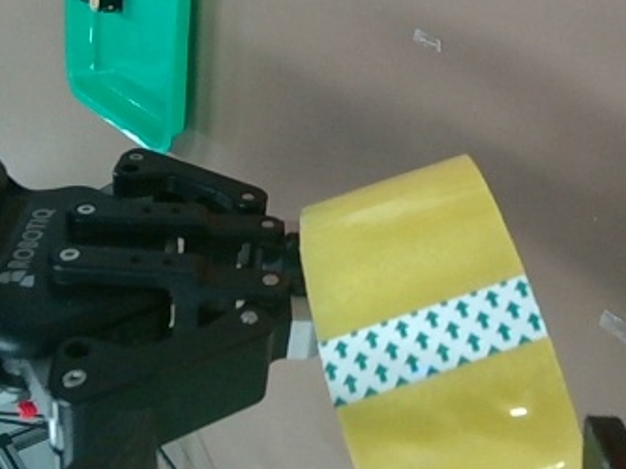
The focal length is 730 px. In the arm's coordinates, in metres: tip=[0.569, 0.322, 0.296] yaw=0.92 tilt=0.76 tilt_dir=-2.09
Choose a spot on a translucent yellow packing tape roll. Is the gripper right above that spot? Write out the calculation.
Translucent yellow packing tape roll: at (443, 374)
Where the gripper would land: (524, 345)
Error right in the image ≈ -0.017 m
Error up in the image ≈ -0.008 m
Image right, in the arm's axes = (cos(yaw), sin(yaw)) = (cos(0.92), sin(0.92)) = (0.606, 0.796)
Image up, in the arm's axes = (-sin(yaw), cos(yaw)) = (-0.796, 0.606)
Move = error right × image right + error up × image up = -0.017 × (0.606, 0.796) + (-0.008) × (-0.796, 0.606) = (-0.004, -0.018) m
Target = tip + move = (0.569, 0.322) + (-0.004, -0.018) = (0.565, 0.304) m
Distance to move = √((-0.004)² + (-0.018)²) = 0.018 m
Lined up (within 0.02 m)? 0.018 < 0.02, so yes
